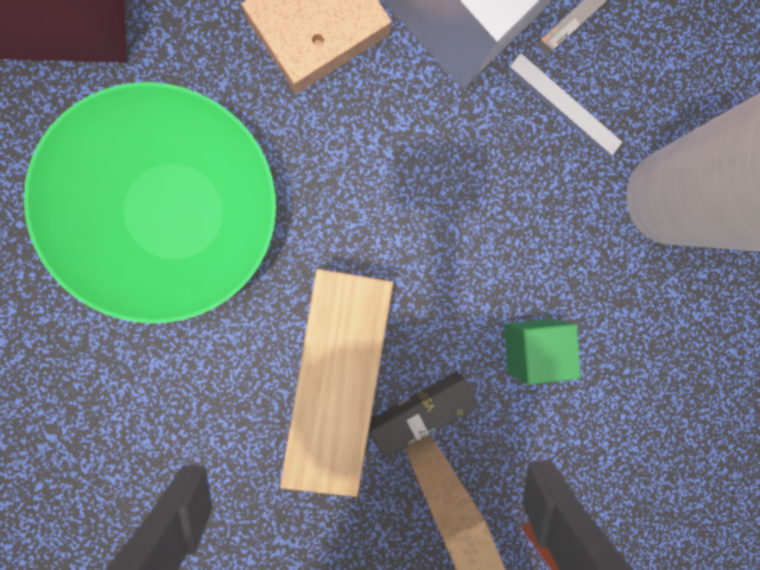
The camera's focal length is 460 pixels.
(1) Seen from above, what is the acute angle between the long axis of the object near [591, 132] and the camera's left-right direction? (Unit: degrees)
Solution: 38 degrees
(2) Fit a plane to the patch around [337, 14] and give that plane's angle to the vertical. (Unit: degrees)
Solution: 90 degrees
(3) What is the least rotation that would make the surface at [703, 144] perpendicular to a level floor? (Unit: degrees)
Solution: 7 degrees
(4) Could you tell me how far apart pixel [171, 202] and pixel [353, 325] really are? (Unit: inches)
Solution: 5 inches
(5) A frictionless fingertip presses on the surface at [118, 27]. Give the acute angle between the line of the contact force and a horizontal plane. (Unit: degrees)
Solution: 0 degrees
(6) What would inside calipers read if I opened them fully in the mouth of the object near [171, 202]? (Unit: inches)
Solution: 4 inches
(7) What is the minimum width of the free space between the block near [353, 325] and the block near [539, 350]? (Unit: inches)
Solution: 3 inches
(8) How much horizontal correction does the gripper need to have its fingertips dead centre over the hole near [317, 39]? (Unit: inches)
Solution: 7 inches
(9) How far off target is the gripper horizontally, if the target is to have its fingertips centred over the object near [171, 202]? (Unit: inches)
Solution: 5 inches
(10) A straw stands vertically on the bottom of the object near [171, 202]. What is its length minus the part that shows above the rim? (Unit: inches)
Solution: 1 inch
